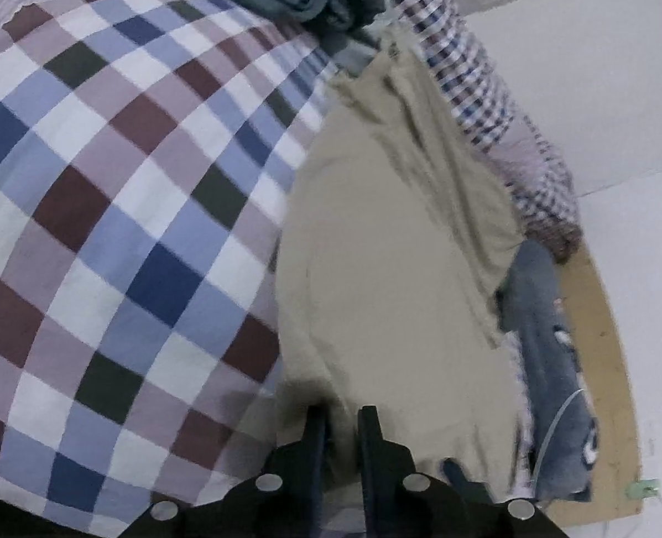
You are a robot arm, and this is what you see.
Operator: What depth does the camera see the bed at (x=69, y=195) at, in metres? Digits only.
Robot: 0.097
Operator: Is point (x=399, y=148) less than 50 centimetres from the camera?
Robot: Yep.
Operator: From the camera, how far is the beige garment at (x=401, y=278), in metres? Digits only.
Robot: 0.248
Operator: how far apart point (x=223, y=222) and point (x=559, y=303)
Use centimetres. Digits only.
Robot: 123.7
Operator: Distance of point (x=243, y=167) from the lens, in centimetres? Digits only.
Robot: 16.3
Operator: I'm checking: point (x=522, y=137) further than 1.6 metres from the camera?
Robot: Nope.
